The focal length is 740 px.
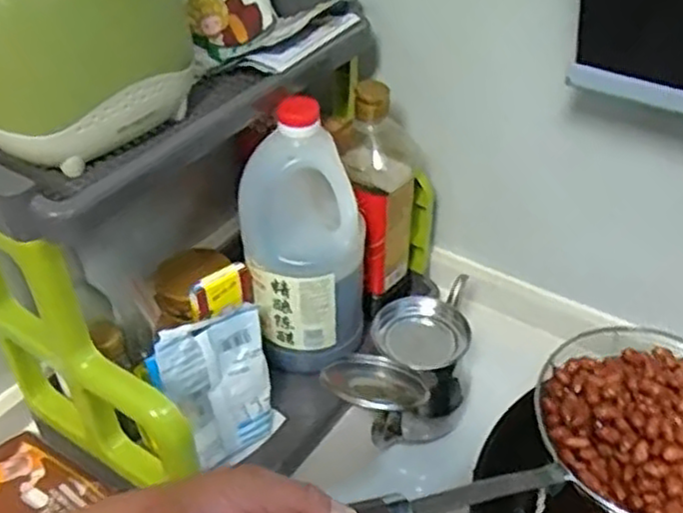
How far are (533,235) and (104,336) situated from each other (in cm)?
54.3

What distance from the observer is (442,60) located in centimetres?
81.9

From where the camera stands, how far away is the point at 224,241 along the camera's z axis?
91.5 cm

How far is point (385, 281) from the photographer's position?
2.670ft

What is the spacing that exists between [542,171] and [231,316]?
43.3 centimetres

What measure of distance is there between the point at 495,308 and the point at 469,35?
31.4cm

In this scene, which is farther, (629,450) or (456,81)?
(456,81)

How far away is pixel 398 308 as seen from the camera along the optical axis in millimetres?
708

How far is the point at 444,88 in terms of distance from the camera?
834 mm

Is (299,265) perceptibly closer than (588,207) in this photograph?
Yes

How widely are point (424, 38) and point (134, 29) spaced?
32.7 cm

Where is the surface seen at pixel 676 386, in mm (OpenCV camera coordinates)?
(231, 90, 508)

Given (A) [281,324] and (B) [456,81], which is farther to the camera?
(B) [456,81]

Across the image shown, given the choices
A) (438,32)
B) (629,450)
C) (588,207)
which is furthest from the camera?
(588,207)

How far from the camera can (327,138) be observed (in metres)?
0.652

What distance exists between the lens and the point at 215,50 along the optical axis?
0.654 meters

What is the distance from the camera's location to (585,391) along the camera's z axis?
51.5cm

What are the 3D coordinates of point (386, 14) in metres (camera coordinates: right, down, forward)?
(0.048, -0.257, 0.802)

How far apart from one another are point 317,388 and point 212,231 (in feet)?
0.778

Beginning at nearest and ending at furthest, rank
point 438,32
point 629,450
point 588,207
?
1. point 629,450
2. point 438,32
3. point 588,207

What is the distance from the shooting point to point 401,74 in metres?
0.820

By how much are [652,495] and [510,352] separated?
0.394m

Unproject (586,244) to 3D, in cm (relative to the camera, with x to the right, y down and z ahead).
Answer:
(30.1, -1.4, 91.5)
